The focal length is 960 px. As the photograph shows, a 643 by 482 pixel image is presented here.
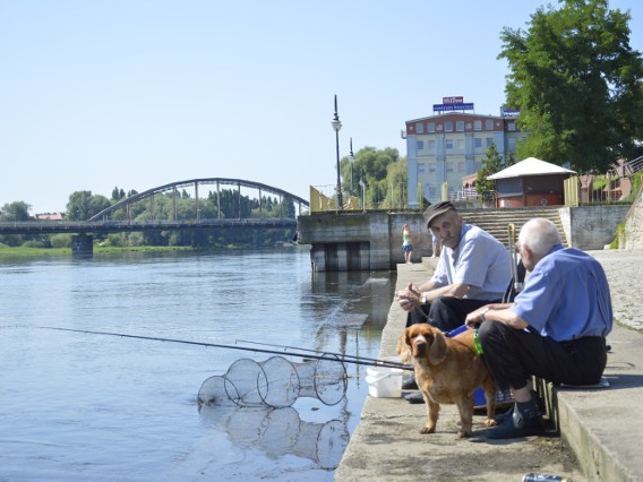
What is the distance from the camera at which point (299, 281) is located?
1470 inches

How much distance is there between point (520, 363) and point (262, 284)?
31256 millimetres

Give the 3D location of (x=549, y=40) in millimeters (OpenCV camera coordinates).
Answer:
(9497, -8365, 40061)

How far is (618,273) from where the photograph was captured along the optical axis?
15.7 meters

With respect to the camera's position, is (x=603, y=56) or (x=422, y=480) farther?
(x=603, y=56)

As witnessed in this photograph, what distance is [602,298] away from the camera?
16.2 feet

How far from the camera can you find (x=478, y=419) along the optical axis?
18.7 feet

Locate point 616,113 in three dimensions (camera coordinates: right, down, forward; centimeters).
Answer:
(1223, -528, 3989)

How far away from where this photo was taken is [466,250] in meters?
6.27

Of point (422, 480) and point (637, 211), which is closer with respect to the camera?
point (422, 480)

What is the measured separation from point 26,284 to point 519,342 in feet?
129

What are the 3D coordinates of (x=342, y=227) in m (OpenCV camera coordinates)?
(0.86, -0.53, 39.43)

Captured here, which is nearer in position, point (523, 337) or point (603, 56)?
point (523, 337)

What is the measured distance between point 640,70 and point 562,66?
329 centimetres

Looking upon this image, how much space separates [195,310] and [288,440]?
651 inches

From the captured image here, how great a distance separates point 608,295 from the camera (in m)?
4.95

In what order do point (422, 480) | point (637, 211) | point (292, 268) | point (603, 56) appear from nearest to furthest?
point (422, 480) < point (637, 211) < point (603, 56) < point (292, 268)

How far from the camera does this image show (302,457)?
6876 mm

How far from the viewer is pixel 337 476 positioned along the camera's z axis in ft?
14.8

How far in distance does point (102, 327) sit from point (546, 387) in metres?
15.3

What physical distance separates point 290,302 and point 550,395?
19.7 meters

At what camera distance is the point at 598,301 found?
16.2 feet

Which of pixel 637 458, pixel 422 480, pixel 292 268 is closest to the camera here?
pixel 637 458
